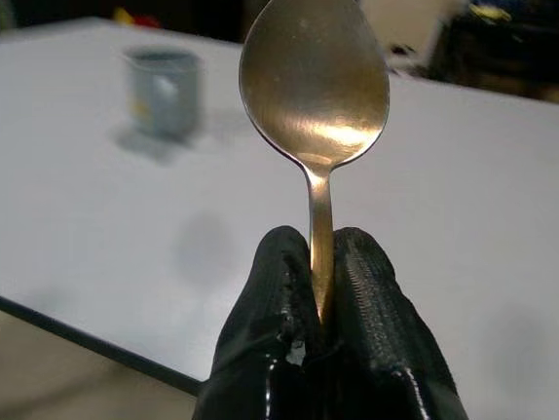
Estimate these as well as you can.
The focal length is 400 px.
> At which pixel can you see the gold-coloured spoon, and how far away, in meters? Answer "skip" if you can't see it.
x=314, y=78, 0.123 m
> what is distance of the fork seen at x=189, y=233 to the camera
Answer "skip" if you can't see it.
skip
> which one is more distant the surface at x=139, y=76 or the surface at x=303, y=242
It's the surface at x=139, y=76.
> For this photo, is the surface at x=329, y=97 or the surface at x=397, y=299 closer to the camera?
The nearer one is the surface at x=397, y=299.
